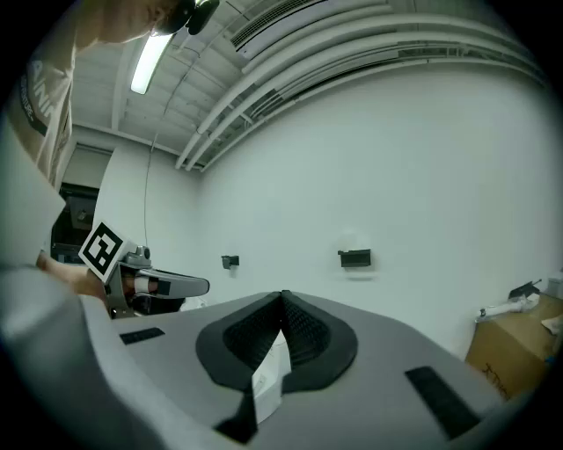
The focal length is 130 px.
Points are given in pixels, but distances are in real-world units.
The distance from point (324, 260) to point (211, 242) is 1.40 meters.
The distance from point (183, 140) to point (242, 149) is 1.14 meters.
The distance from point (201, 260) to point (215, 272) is 0.44 meters.
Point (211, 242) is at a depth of 1.57 meters.
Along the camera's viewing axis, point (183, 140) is 1.58 meters out.
